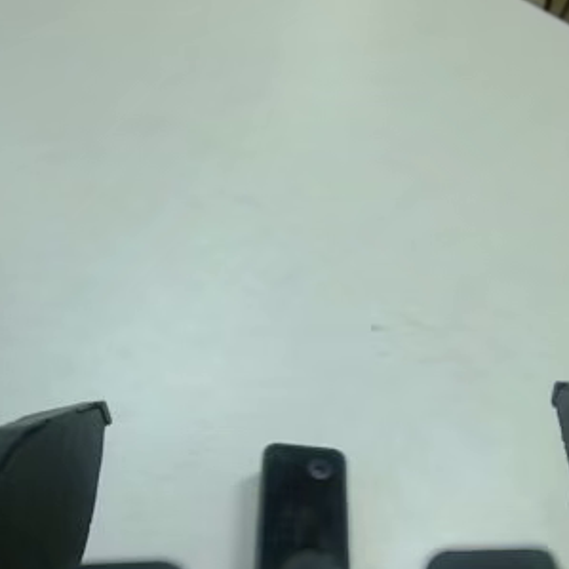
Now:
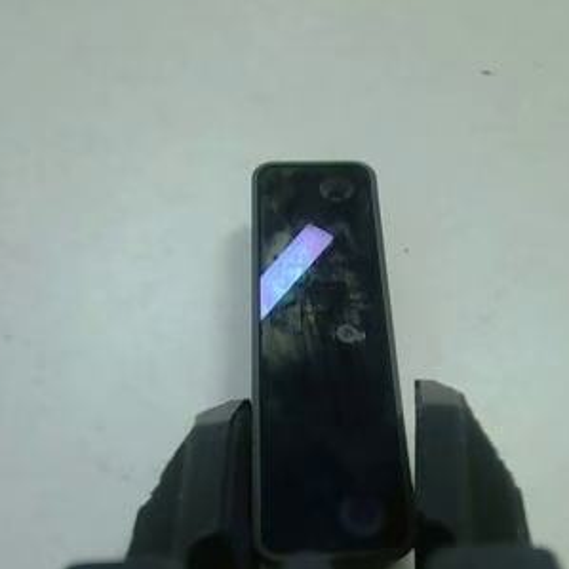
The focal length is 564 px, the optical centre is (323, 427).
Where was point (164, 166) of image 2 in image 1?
[117, 388]
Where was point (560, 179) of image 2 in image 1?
[412, 415]
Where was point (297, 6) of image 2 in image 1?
[240, 268]
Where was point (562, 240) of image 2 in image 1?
[404, 463]
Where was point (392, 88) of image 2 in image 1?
[299, 336]
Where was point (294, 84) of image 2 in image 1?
[225, 330]
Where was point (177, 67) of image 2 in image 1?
[142, 312]
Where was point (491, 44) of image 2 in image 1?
[381, 304]
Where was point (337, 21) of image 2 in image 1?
[268, 281]
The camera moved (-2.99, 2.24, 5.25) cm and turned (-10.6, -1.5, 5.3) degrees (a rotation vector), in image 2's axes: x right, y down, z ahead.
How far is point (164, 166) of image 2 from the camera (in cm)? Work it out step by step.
In image 1: (117, 388)
Lens distortion: small
With the camera's turn undone = (117, 388) rotated by (10.6, 1.5, -5.3) degrees = (121, 301)
Disparity in y = 301 − 166 = 135 px
Pixels from centre = 301 − 427 = -126 px
Depth = (focal length × move down − pixels from centre × move ahead) ÷ disparity = (564 × 2.24 − (-126) × 5.25) ÷ 135 = (1263.36 − (-661.5)) ÷ 135 = 1924.86 ÷ 135 = 14.3 cm
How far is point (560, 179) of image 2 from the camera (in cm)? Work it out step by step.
In image 1: (412, 415)
Lens distortion: small
With the camera's turn undone = (412, 415) rotated by (10.6, 1.5, -5.3) degrees = (423, 300)
Disparity in x = 423 − 560 = -137 px
Pixels from centre = 423 − 323 = 100 px
Depth = (focal length × move right − pixels from centre × move ahead) ÷ disparity = (564 × (-2.99) − 100 × 5.25) ÷ (-137) = (-1686.36 − 525) ÷ (-137) = -2211.36 ÷ (-137) = 16.1 cm
